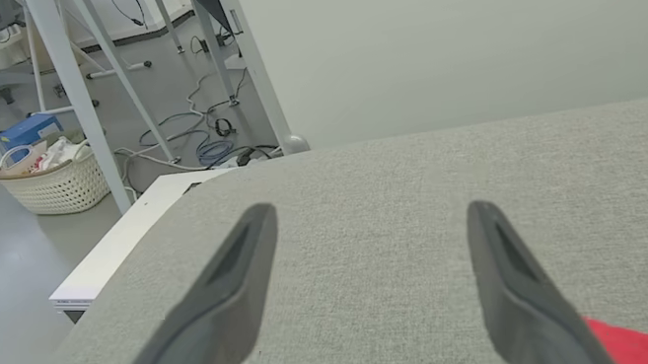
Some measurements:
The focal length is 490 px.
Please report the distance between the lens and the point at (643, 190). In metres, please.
0.291 m
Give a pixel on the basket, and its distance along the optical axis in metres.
(52, 181), 1.361 m
